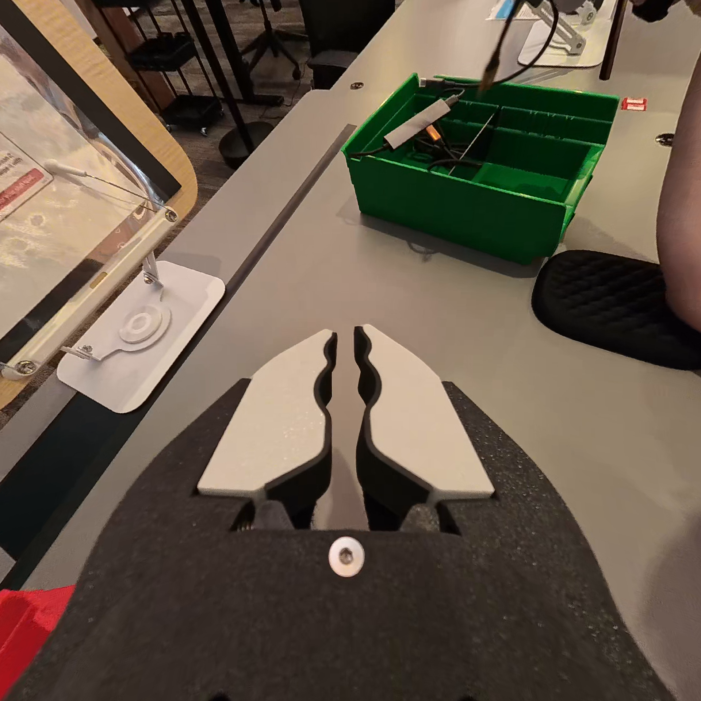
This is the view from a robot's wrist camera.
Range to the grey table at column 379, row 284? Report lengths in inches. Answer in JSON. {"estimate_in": 16.2}
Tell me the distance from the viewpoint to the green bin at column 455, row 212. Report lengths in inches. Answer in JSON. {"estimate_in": 14.8}
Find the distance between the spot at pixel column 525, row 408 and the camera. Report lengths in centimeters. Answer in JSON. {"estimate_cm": 31.3}
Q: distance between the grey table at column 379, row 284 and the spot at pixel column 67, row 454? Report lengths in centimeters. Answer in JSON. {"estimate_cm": 44.6}
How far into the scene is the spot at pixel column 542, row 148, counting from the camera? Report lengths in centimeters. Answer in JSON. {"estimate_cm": 43.4}
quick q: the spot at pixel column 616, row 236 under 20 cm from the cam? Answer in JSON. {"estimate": false}
